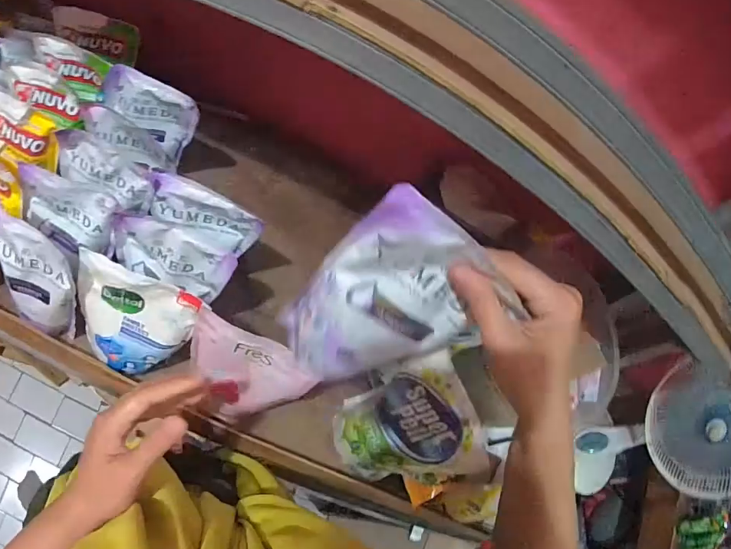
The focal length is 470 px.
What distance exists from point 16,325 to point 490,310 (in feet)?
1.788

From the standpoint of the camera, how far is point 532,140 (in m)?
0.342

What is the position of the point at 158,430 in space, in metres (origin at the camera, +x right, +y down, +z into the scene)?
(-0.139, 0.108, 0.288)

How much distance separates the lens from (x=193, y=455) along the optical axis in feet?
1.740

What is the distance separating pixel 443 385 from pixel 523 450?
0.651 ft

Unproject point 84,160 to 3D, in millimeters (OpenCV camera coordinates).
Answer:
(-309, -138, 454)

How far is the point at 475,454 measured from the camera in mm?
484

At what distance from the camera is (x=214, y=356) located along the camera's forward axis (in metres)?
0.454

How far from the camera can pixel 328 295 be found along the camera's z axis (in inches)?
13.38

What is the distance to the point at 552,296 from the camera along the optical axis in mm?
271

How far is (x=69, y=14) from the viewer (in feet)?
1.558

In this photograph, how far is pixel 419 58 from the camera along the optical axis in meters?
0.307

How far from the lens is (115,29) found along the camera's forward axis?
51.0 cm

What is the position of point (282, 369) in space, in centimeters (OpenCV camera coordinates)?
(-8.2, 9.6, 46.5)
